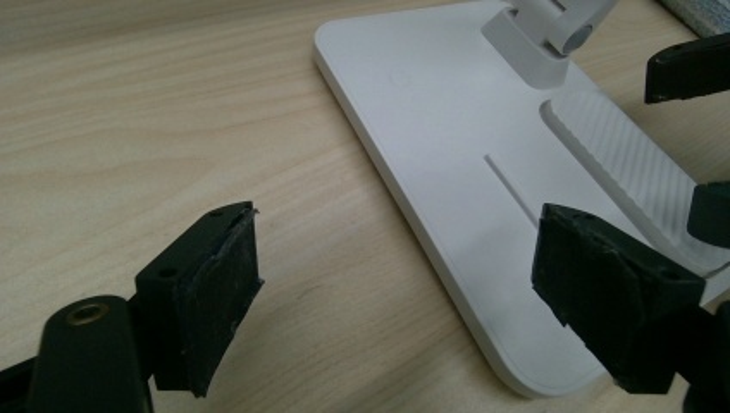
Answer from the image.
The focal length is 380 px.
- the point at (696, 45) distance from lens (cm): 16.2
- closer: the point at (346, 154) or the point at (124, 277): point at (124, 277)
- the point at (565, 123) vs the point at (544, 262) depth delta (cm): 7.3
- closest between the point at (582, 160) and the point at (259, 396): point at (259, 396)
